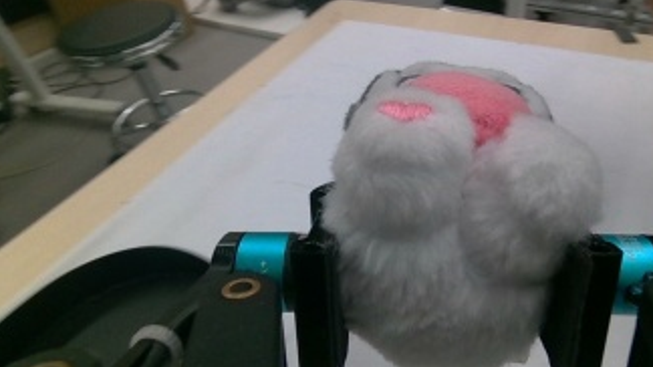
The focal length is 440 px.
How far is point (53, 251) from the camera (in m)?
0.36
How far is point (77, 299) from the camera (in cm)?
29.4
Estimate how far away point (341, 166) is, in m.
0.08
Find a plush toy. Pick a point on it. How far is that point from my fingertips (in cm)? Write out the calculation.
Where the fingertips would meet: at (430, 222), depth ≈ 11.4 cm
Plush toy: at (462, 200), depth ≈ 7.7 cm
Forward = object depth - fingertip depth = 7.7 - 11.4 = -3.7 cm
Right of the fingertips ≈ 0.3 cm
Down from the fingertips ≈ -0.6 cm
Straight-line distance = sqrt(forward^2 + right^2 + down^2) = sqrt((-3.7)^2 + 0.3^2 + (-0.6)^2) = 3.8 cm
